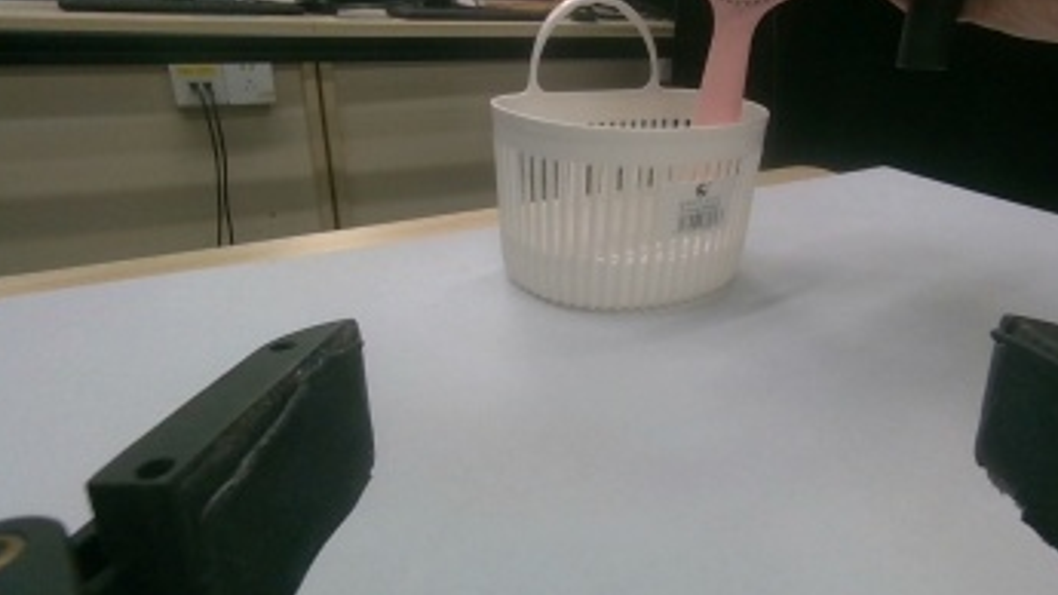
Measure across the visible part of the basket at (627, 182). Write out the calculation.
Actual span ~ 13.9 cm
Edge pixels: (495, 133), (751, 182)
Apparent span = sqrt((751 - 495)**2 + (182 - 133)**2) = 261 px
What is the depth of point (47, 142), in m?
1.15
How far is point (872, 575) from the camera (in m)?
0.21
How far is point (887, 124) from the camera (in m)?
1.17
